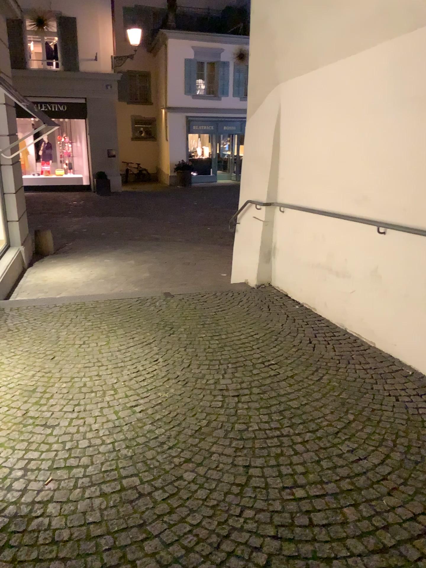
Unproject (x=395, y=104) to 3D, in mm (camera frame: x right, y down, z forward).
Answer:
(1108, -1052, 2844)

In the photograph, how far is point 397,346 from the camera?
9.87ft

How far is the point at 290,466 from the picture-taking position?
2.01 m

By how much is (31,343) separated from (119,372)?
0.86 meters

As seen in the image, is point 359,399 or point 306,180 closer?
point 359,399

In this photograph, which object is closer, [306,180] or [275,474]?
[275,474]

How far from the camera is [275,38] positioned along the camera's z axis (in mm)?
4441

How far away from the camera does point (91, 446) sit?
2141 millimetres

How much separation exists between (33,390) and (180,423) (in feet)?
2.98

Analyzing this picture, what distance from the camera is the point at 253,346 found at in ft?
10.9

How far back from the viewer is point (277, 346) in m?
3.32

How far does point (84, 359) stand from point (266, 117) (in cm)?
298

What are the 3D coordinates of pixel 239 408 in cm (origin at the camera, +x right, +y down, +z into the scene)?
(15, 69, 250)

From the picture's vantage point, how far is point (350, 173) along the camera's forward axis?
11.0 feet

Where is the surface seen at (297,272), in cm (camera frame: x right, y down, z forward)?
(78, -4, 430)

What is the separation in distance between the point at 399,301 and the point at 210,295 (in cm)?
200

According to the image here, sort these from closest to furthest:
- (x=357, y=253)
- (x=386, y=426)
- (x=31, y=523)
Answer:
(x=31, y=523) → (x=386, y=426) → (x=357, y=253)

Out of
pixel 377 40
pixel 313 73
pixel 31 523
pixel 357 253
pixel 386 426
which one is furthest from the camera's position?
pixel 313 73

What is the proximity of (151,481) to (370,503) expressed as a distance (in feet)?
2.82

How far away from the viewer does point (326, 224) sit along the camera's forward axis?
3762 mm

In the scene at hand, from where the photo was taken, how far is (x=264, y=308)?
4145 millimetres

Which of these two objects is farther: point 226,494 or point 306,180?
point 306,180

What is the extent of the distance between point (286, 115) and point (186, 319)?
6.93 feet
